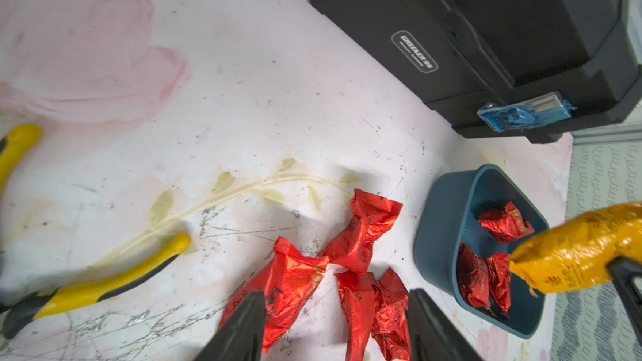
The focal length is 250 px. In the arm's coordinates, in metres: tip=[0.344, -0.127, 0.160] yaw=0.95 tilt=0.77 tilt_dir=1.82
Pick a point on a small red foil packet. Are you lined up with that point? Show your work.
Small red foil packet: pixel (288, 279)
Spot straight below the gripper: (250, 240)
Offset right in the image: about 0.021 m
Offset up in the image: about -0.024 m
Image right, in the arm's axes = (cos(yaw), sin(yaw)) = (cos(0.95), sin(0.95)) = (0.582, 0.813)
Image up, in the arm's axes = (-sin(yaw), cos(yaw)) = (-0.813, 0.582)
Move = offset right * image right + offset up * image up = 0.021 * (0.582, 0.813) + (-0.024) * (-0.813, 0.582) = (0.032, 0.003) m
New position = tip + move = (0.344, -0.127) + (0.032, 0.003) = (0.376, -0.124) m
Length of the move = sqrt(0.032^2 + 0.003^2) = 0.032 m
Lined up (within 0.02 m)? 0.032 >= 0.02, so no
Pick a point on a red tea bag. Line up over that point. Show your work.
Red tea bag: pixel (356, 293)
Spot straight below the gripper: (250, 240)
Offset right in the image: about 0.096 m
Offset up in the image: about -0.053 m
Image right, in the arm's axes = (cos(yaw), sin(yaw)) = (cos(0.95), sin(0.95)) = (0.582, 0.813)
Image up, in the arm's axes = (-sin(yaw), cos(yaw)) = (-0.813, 0.582)
Move = offset right * image right + offset up * image up = 0.096 * (0.582, 0.813) + (-0.053) * (-0.813, 0.582) = (0.099, 0.047) m
New position = tip + move = (0.344, -0.127) + (0.099, 0.047) = (0.443, -0.080) m
Length of the move = sqrt(0.099^2 + 0.047^2) = 0.110 m
Lined up before the move (within 0.02 m)? 0.110 >= 0.02, so no
